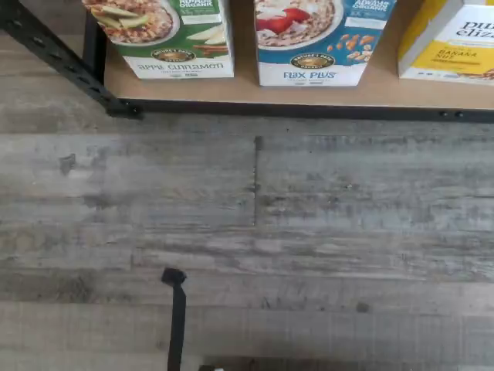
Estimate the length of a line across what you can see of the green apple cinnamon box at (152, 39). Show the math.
Actual size ≈ 12.8 cm
Opposite edges: (109, 39), (231, 39)
Size in pixels = 231 - 109 = 122 px
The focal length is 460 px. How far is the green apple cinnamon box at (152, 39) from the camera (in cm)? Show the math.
Distance from the camera = focal length · actual size / size in pixels = 460 · 12.8 / 122 = 48.3 cm
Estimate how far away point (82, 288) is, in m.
0.680
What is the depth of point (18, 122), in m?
0.706
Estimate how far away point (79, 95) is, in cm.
70.5
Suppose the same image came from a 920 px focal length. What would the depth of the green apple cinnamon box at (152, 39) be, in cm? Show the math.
Distance from the camera = focal length · actual size / size in pixels = 920 · 12.8 / 122 = 96.5 cm
